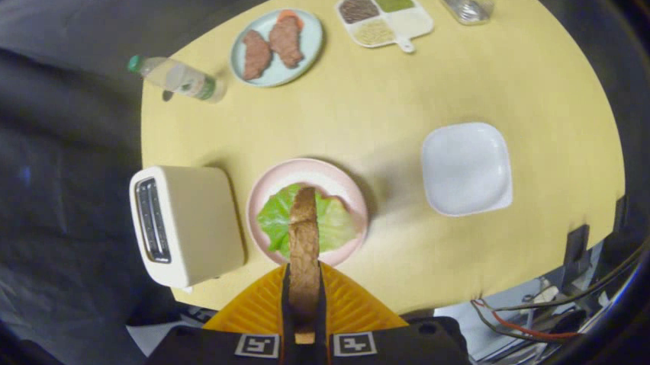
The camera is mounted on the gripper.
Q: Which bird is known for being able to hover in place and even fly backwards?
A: The hummingbird can hover and fly backwards.
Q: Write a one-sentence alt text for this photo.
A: A gripper with yellow fingers holds a piece of brown bread over a plate of lettuce on a table with a toaster, a bottle and other dishes.
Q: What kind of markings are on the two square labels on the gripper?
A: They have black-and-white blocky patterns, like fiducial markers.
Q: The point @ (339, 225) — depth?
A: 15.3 inches
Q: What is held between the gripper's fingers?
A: A slice of brown bread
